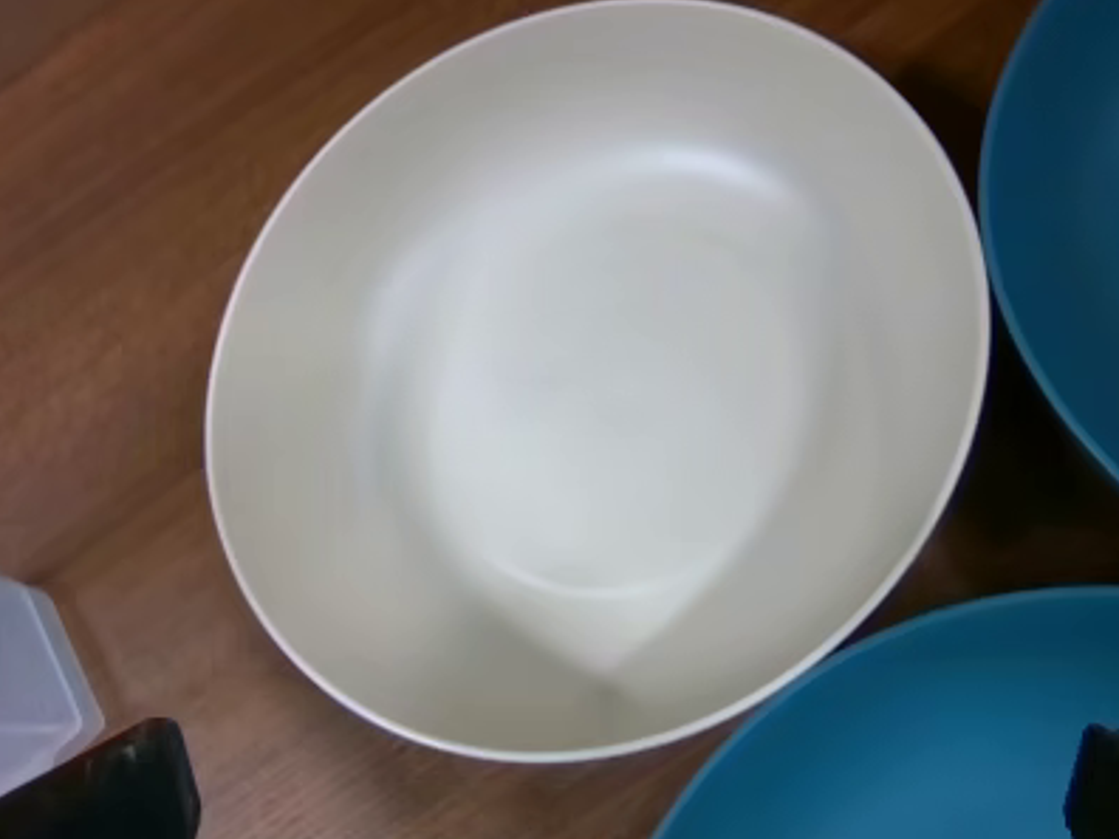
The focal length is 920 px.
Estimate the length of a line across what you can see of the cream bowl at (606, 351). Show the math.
Actual size ≈ 20.2 cm
Opposite edges: (305, 671), (889, 88)
Size in pixels = √((889 - 305)² + (671 - 88)²) = 825 px
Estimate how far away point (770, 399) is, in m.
0.26
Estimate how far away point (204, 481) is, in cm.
30.1
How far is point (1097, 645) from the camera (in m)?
0.18
